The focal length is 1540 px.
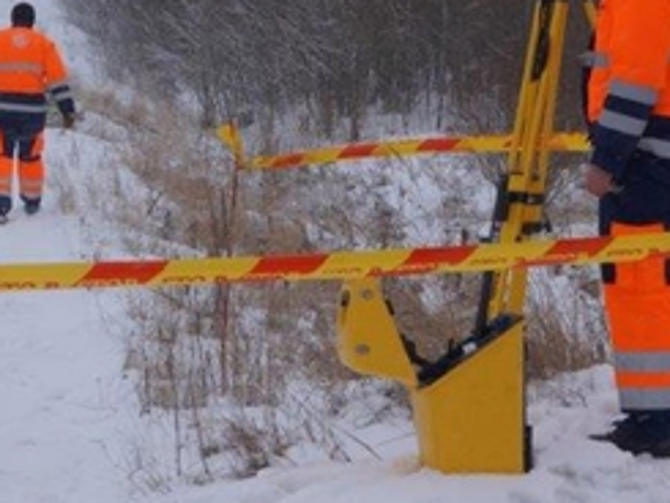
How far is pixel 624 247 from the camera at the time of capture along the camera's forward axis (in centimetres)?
524

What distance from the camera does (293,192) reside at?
18227mm

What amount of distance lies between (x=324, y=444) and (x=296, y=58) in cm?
2100

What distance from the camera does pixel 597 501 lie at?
5.50 m

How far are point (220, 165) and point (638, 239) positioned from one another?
15460 mm

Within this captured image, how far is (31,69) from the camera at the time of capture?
15.8m

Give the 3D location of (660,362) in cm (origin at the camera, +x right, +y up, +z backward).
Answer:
(122, -42, -571)

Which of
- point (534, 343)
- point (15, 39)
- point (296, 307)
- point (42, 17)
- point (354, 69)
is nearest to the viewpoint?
point (534, 343)

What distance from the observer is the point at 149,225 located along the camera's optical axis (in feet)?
49.4

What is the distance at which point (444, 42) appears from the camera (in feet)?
84.0

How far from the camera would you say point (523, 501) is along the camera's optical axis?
5486 mm

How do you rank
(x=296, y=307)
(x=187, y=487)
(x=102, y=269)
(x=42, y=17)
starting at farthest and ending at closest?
1. (x=42, y=17)
2. (x=296, y=307)
3. (x=187, y=487)
4. (x=102, y=269)

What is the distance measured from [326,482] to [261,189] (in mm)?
11554

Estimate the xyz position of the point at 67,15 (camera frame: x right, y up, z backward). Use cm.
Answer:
(-1133, 1012, -6844)

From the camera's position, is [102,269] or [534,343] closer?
[102,269]

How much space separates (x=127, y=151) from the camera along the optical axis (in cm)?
2176

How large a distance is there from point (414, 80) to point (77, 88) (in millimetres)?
10740

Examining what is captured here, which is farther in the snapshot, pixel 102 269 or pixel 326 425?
pixel 326 425

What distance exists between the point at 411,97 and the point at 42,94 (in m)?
11.4

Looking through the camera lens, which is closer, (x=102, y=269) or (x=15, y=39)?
(x=102, y=269)

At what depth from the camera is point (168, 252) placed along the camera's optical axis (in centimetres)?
1383

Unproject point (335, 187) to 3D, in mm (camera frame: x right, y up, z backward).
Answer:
(10, 794, -19284)

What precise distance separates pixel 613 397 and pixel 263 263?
6.70 feet
